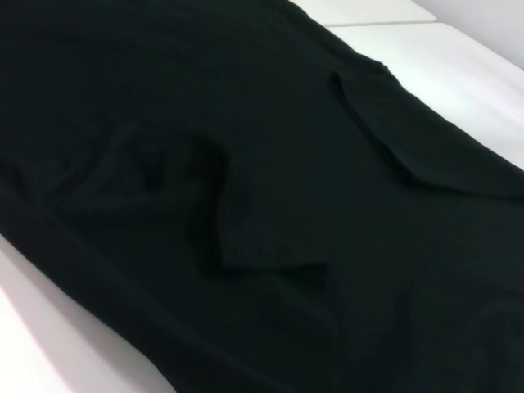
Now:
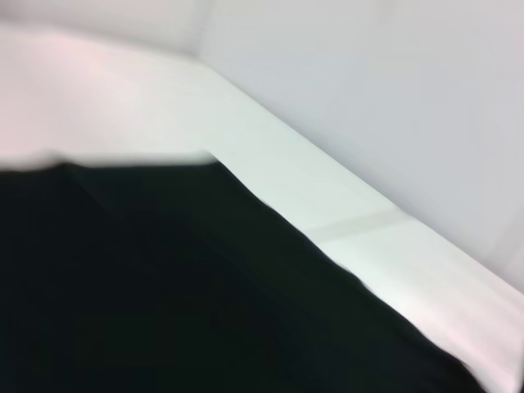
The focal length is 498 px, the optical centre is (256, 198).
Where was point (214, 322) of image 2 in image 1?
[248, 72]
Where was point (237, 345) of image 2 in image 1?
[271, 89]
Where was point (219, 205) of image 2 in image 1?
out of view
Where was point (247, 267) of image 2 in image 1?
[280, 41]
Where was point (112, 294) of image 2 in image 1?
[155, 41]
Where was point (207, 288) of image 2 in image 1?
[242, 50]
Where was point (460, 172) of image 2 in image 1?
out of view
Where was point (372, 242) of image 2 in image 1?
[409, 41]
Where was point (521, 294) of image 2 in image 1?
out of view
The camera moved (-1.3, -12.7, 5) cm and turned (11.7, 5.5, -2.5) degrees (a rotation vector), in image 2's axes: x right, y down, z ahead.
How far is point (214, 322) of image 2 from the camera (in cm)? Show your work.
In image 1: (248, 72)
Lens distortion: small
With the camera's turn undone = (248, 72) rotated by (-11.7, -5.5, 2.5) degrees = (204, 175)
Parallax in y = 175 - 322 = -147 px
Pixels from centre = 175 - 198 = -23 px
Depth = (focal length · move down - pixels from centre · move ahead) / parallax = (498 · (-12.7) - (-23) · 5) / (-147) = (-6324.6 - (-115)) / (-147) = -6209.6 / (-147) = 42.2 cm
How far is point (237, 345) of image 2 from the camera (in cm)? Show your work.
In image 1: (271, 89)
Lens distortion: small
With the camera's turn undone = (271, 89) rotated by (-11.7, -5.5, 2.5) degrees = (226, 192)
Parallax in y = 192 - 345 = -153 px
Pixels from centre = 192 - 198 = -6 px
Depth = (focal length · move down - pixels from centre · move ahead) / parallax = (498 · (-12.7) - (-6) · 5) / (-153) = (-6324.6 - (-30)) / (-153) = -6294.6 / (-153) = 41.1 cm
